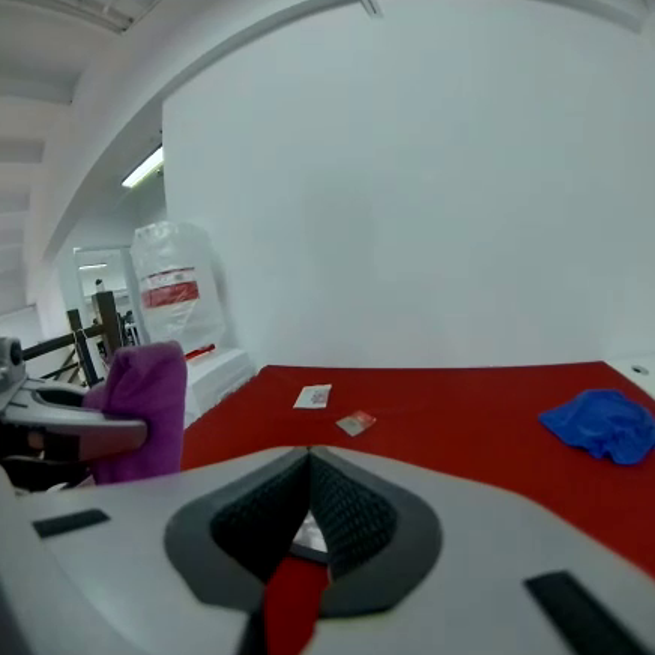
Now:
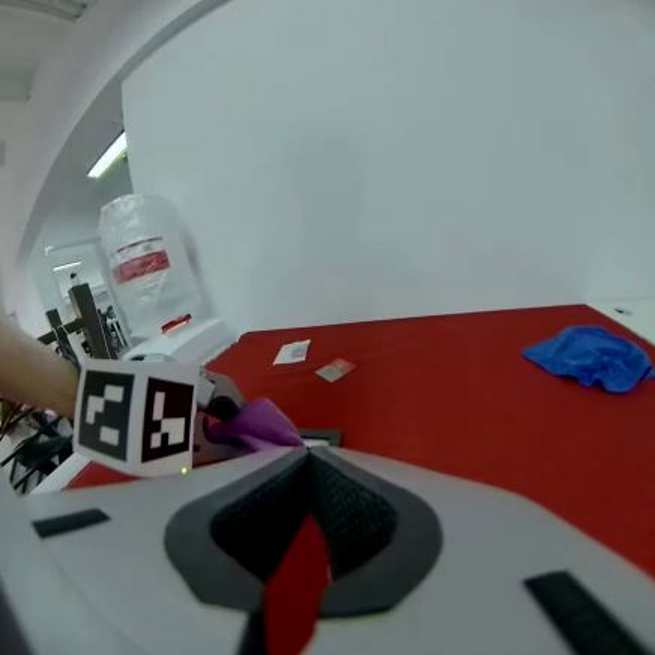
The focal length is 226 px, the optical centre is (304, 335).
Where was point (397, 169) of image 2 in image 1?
[430, 221]
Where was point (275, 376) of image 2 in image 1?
[295, 421]
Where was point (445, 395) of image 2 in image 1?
[461, 461]
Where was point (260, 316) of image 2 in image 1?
[283, 352]
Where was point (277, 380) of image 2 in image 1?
[296, 426]
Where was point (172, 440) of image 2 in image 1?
hidden
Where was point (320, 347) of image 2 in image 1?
[341, 394]
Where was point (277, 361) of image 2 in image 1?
[297, 404]
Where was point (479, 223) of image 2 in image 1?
[507, 280]
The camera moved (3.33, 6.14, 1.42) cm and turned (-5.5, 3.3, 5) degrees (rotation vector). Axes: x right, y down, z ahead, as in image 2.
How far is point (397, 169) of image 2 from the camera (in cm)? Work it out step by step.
Match in image 1: (430, 221)
Lens distortion: too large to triangulate
Estimated depth ≈ 51.3 cm
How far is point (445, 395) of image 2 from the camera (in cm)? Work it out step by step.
Match in image 1: (461, 461)
Lens distortion: too large to triangulate
Estimated depth ≈ 33.9 cm
